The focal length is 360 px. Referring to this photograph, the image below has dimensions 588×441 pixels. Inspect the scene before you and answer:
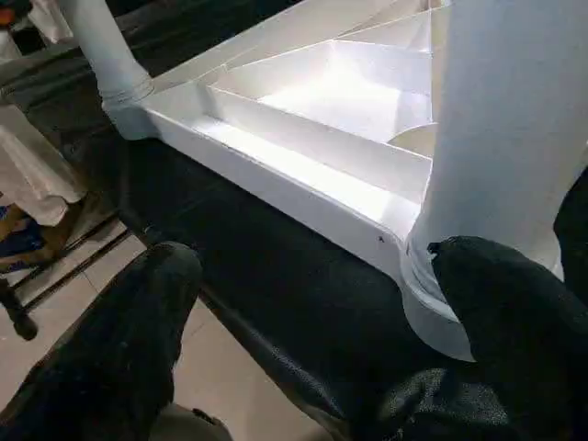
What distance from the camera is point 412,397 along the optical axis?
0.473ft

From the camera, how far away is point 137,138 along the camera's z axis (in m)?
0.346

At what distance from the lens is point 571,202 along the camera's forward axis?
203mm

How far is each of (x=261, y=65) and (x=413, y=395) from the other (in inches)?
12.12

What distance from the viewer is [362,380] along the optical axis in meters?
0.153

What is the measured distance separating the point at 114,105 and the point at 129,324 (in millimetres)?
314

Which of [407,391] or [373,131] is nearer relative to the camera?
[407,391]

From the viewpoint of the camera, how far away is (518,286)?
0.225ft

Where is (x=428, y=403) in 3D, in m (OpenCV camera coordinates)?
(0.053, 0.071, 0.141)

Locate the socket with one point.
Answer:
(431, 313)

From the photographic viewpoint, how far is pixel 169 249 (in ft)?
0.273

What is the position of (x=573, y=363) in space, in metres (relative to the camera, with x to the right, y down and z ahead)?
(0.044, 0.022, 0.056)

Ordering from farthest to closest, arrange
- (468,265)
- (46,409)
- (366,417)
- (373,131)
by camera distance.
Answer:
1. (373,131)
2. (366,417)
3. (468,265)
4. (46,409)

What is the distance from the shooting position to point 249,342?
0.585 feet

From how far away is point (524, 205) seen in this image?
0.115 m

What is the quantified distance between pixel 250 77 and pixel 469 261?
316 mm

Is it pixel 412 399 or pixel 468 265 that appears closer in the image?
pixel 468 265

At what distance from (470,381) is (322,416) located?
6.2 cm
